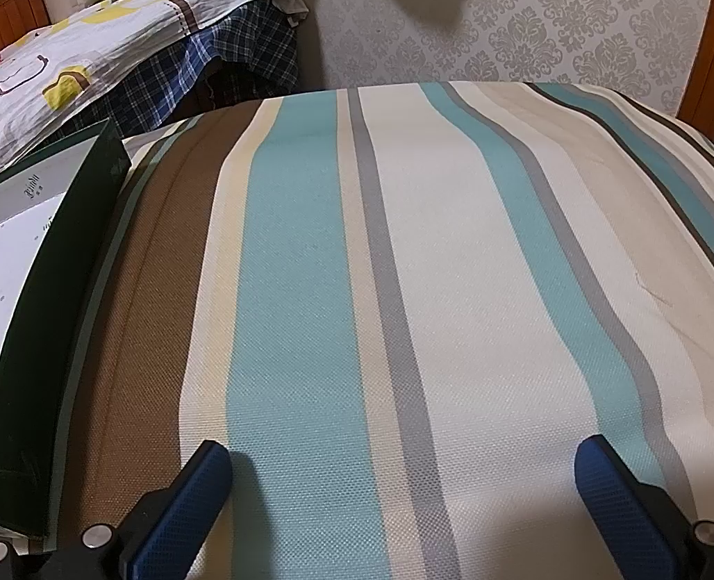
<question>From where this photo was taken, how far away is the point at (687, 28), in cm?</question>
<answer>34.2 centimetres.</answer>
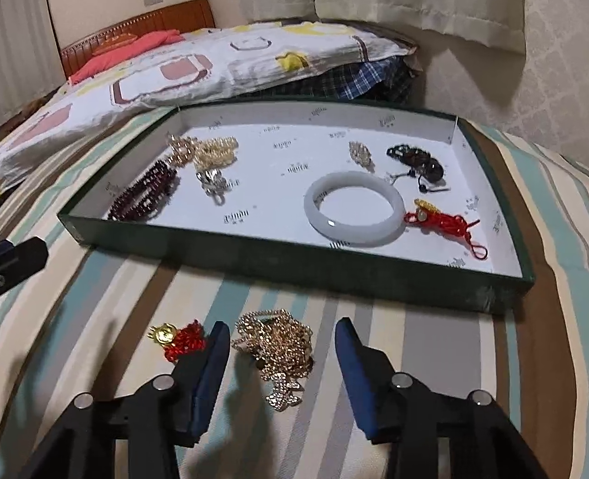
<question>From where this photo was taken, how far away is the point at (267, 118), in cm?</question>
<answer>30.1 centimetres.</answer>
